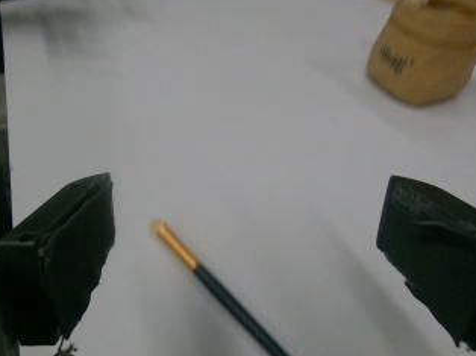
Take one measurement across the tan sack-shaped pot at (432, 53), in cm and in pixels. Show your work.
Actual size ≈ 7.4 cm
Opposite edges: (390, 16), (474, 61)
Size in the image = √((474 - 390)² + (61 - 16)²) = 95 px
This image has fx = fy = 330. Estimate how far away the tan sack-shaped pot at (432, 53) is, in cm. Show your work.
Depth = focal length × actual size / size in the image = 330 × 7.4 / 95 = 25.7 cm
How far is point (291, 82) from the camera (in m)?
0.33
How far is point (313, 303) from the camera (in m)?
0.18
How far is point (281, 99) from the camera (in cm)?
30.7
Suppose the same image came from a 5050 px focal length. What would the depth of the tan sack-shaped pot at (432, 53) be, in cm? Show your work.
Depth = focal length × actual size / size in the image = 5050 × 7.4 / 95 = 393.4 cm
